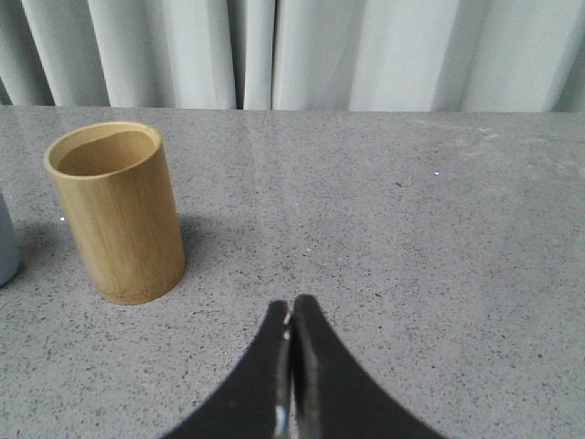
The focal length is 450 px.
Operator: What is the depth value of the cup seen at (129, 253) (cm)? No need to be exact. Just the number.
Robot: 34
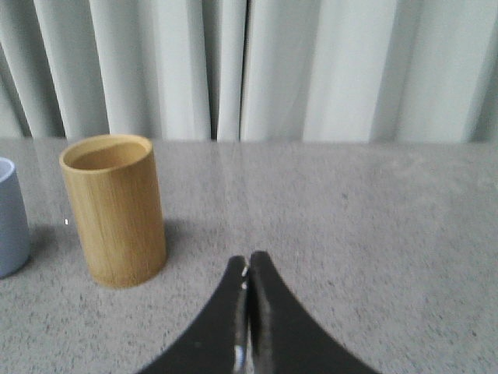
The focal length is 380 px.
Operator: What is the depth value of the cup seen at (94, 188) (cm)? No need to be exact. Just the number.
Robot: 32
